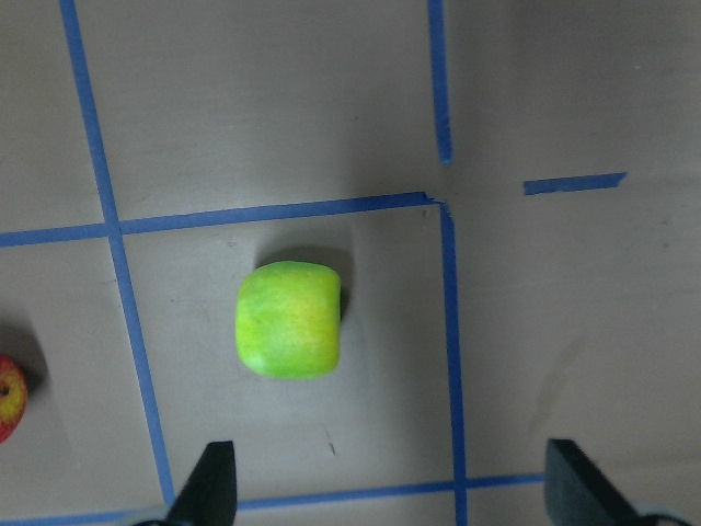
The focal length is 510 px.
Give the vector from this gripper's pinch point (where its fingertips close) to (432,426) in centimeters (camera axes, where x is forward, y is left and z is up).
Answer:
(24.6, -5.0, -7.3)

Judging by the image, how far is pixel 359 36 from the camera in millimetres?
335

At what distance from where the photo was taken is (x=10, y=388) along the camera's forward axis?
1.159 ft

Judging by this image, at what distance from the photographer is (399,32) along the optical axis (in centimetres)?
33.5

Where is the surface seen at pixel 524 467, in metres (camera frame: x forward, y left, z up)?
(0.417, -0.139, -0.169)

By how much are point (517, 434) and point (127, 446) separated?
314 mm

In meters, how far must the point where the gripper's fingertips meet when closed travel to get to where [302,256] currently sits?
0.225

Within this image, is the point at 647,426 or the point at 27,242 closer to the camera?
the point at 27,242

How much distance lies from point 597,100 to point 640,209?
8.6 centimetres

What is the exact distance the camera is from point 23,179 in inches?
13.85

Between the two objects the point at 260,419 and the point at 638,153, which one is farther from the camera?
the point at 260,419

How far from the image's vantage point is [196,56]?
1.099 feet

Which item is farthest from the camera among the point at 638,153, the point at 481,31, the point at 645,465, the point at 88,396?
the point at 645,465

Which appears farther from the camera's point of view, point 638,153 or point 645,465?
point 645,465

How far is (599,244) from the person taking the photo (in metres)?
0.373

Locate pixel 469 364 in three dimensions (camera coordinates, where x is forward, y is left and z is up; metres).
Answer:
(0.394, -0.089, -0.079)

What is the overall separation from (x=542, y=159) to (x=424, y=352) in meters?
0.166

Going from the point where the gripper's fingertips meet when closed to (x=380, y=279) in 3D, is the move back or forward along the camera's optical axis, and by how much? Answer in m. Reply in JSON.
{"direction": "forward", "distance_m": 0.215}

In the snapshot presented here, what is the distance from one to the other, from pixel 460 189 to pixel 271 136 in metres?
0.138

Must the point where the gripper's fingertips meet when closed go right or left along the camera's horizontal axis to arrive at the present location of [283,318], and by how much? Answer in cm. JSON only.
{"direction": "left", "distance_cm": 5.5}

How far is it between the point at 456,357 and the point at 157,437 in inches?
9.66

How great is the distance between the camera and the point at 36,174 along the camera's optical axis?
1.152 feet

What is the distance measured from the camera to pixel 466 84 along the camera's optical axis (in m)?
0.344

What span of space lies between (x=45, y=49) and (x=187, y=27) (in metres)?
0.095

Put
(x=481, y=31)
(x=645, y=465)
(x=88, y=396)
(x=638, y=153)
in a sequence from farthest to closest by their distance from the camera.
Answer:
(x=645, y=465), (x=88, y=396), (x=638, y=153), (x=481, y=31)

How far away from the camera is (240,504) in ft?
1.378

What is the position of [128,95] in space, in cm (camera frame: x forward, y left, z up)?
(34.0, 15.2, 11.2)
